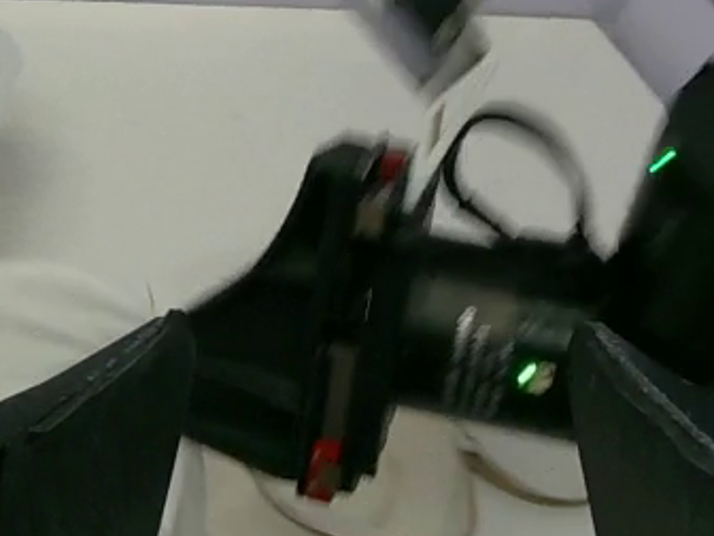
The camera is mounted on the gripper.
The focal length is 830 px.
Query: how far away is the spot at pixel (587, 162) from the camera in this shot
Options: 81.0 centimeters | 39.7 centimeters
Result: 81.0 centimeters
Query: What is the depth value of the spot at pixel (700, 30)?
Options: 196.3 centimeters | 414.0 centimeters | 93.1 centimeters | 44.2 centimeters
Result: 93.1 centimeters
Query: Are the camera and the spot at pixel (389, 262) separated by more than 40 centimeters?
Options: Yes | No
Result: No
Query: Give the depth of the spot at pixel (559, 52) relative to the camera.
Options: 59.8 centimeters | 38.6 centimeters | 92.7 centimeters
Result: 92.7 centimeters
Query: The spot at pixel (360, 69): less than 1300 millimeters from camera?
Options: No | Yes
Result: Yes
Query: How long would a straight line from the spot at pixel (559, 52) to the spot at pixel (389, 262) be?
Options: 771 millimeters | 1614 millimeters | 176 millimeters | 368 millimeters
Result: 771 millimeters
